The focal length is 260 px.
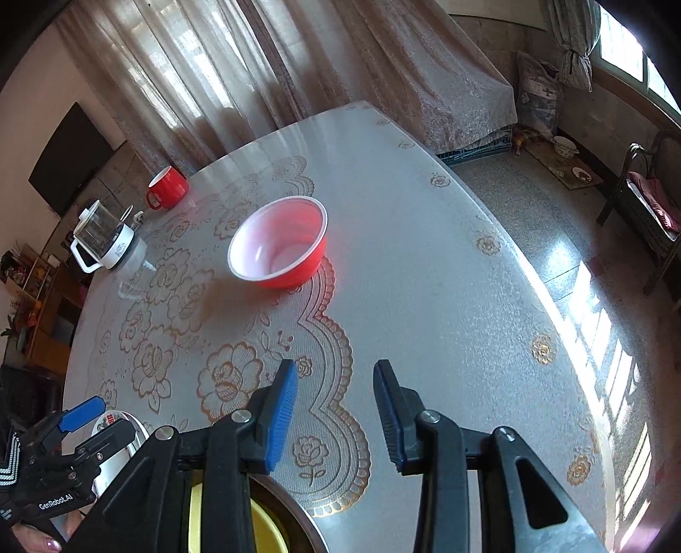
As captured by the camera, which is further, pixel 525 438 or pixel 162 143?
pixel 162 143

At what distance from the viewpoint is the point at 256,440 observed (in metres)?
0.067

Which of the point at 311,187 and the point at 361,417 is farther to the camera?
the point at 311,187

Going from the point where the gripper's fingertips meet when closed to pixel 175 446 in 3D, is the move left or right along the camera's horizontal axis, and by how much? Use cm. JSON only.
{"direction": "left", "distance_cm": 4.8}

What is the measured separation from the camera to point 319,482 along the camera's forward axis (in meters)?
0.175

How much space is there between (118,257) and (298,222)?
1.848 feet

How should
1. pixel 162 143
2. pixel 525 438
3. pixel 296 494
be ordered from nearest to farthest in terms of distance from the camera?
pixel 525 438, pixel 296 494, pixel 162 143

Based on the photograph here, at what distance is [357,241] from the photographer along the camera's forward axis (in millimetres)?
288

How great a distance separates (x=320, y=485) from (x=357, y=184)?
35.8 centimetres

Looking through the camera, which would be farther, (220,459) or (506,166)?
(506,166)

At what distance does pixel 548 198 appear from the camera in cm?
111.1

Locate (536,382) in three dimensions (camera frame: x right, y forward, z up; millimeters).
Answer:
(167, 159, -70)

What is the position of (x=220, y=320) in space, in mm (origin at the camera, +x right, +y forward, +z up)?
(-137, 295, -29)

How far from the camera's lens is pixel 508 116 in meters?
1.104

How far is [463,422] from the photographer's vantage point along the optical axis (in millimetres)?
167

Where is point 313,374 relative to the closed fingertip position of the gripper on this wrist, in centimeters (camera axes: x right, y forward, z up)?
(-1.9, 9.7, -3.3)

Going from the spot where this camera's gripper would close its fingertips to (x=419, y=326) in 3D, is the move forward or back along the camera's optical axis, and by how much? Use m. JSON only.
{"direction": "forward", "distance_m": 0.090}

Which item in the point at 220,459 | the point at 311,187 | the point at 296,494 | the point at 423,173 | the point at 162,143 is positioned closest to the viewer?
the point at 220,459

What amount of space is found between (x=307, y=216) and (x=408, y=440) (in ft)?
0.823

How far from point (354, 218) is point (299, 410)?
0.225m

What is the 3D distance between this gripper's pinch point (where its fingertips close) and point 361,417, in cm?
9.2

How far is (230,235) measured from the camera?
1.232 feet

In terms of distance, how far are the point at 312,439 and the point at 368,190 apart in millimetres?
300

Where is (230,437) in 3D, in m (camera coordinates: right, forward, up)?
(-0.031, 0.065, -0.041)

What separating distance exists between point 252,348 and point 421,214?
0.789 ft

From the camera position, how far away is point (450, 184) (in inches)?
11.51

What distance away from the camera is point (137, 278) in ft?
1.419
